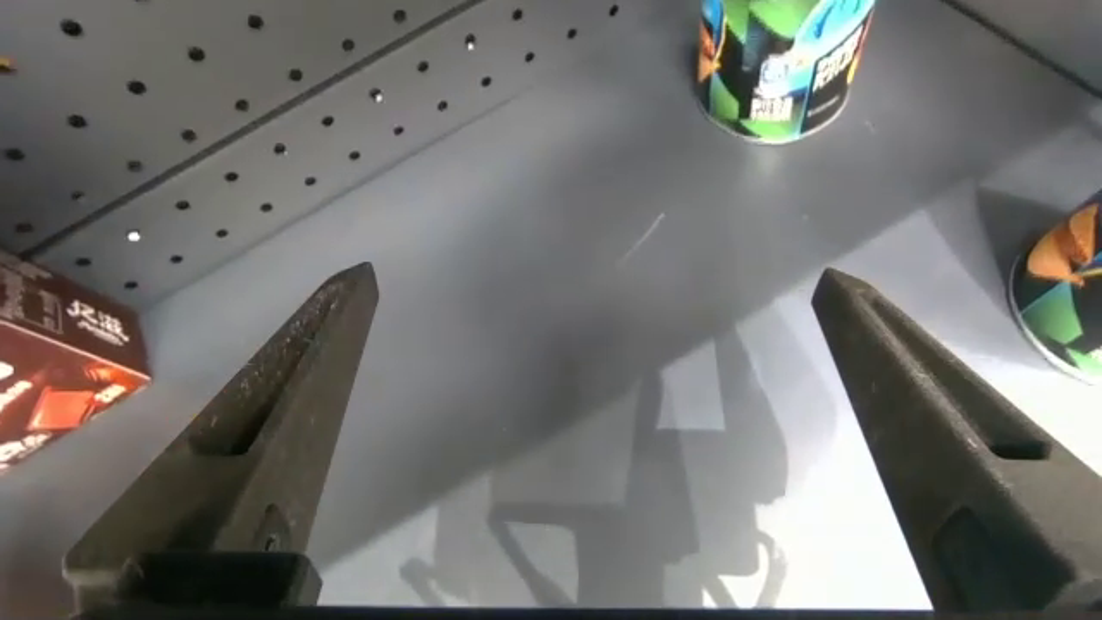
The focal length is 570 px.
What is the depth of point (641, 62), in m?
0.267
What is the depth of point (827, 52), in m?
0.206
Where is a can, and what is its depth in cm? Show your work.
Location: (782, 45)
Edges: (698, 72), (854, 72)
Apparent span = 854 - 698 = 156 px
Physical span ≈ 6.0 cm
Distance from the camera = focal length × physical span / apparent span = 570 × 6.0 / 156 = 21.9 cm
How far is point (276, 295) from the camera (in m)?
0.241
